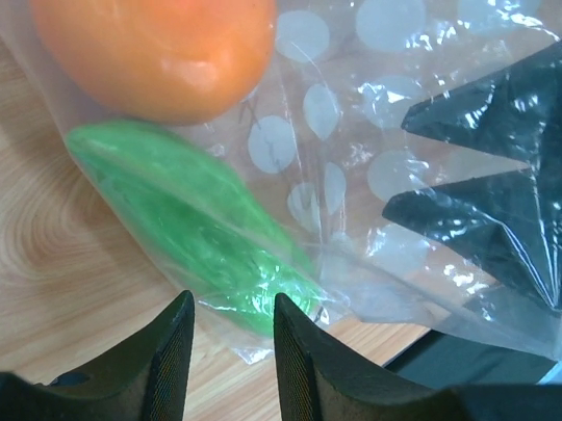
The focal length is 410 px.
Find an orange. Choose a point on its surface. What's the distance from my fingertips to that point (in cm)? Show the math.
Where the fingertips would meet: at (232, 306), depth ≈ 14.9 cm
Orange: at (172, 60), depth ≈ 12.7 cm
Forward = object depth − fingertip depth = 12.7 − 14.9 = -2.2 cm
Right of the fingertips ≈ -1.9 cm
Down from the fingertips ≈ -8.0 cm
Total distance = √(forward² + right² + down²) = √((-2.2)² + (-1.9)² + (-8.0)²) = 8.5 cm
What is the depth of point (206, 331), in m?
0.212
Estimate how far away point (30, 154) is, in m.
0.163
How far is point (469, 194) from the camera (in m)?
0.144
